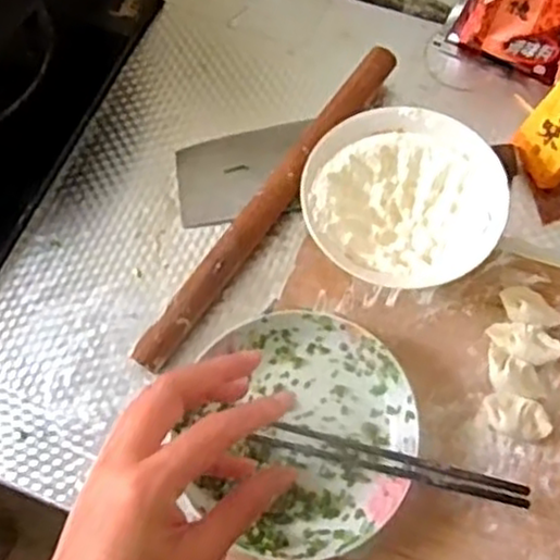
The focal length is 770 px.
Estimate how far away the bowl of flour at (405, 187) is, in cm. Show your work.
Opposite edges: (299, 198), (510, 198)
Physical size ~ 18.4 cm
Size in the image = 510 - 299 = 211 px
Depth = focal length * physical size / size in the image = 770 * 18.4 / 211 = 67.1 cm
